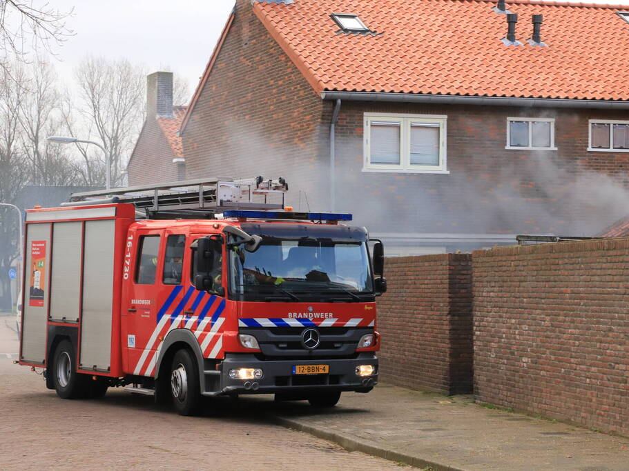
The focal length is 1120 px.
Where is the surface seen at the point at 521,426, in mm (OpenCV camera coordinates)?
(2244, 2072, 12106)

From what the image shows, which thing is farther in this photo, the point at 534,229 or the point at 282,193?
the point at 534,229

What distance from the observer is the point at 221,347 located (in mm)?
12771

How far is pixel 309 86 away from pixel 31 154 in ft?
140

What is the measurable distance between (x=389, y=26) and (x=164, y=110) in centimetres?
2112

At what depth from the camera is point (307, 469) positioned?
9.58m

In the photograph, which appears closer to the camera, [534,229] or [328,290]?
[328,290]

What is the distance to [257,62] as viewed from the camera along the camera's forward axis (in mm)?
28273

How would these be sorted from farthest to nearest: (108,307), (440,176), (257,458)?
(440,176), (108,307), (257,458)

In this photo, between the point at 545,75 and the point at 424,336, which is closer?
the point at 424,336

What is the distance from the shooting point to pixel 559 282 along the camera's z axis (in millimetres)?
12494

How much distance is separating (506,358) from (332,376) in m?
2.18

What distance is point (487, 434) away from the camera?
11.5 meters

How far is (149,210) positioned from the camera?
1525cm

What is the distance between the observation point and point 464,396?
15178 millimetres

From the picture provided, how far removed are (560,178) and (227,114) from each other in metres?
9.10

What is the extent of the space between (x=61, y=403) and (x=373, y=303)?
15.4 feet

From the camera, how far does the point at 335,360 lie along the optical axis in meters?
13.3

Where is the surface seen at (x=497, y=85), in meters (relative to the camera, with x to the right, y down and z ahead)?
(4.17, -3.43, 25.50)

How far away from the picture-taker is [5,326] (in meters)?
47.5

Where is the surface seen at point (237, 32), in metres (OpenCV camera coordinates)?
(-2.03, -5.39, 29.59)

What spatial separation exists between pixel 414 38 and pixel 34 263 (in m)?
13.9

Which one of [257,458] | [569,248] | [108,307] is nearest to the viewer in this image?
[257,458]
